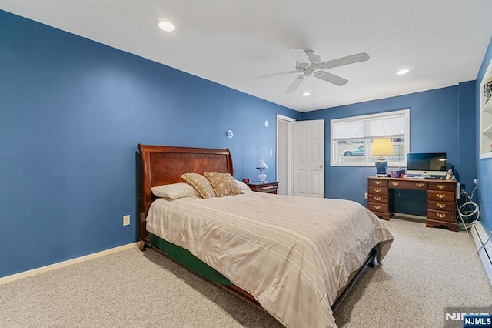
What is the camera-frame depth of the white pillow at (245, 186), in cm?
348.2
